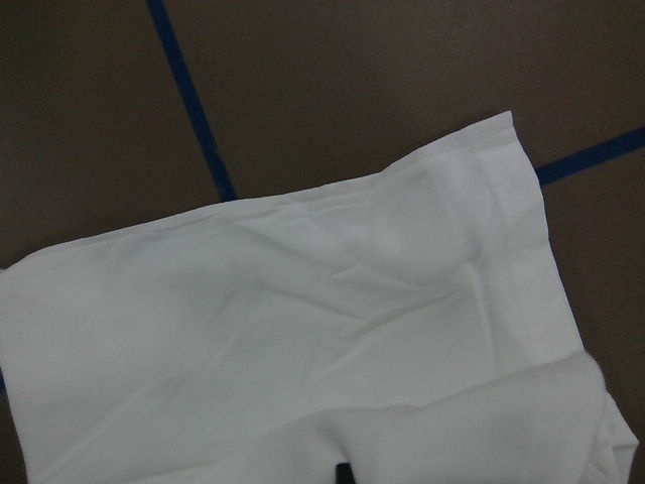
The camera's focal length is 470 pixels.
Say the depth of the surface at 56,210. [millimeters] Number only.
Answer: 298
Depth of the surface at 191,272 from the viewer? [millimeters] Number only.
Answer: 278
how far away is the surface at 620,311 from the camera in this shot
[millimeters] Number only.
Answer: 239
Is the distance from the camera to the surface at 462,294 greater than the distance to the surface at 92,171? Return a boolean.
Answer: false
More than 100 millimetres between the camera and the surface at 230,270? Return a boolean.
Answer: true
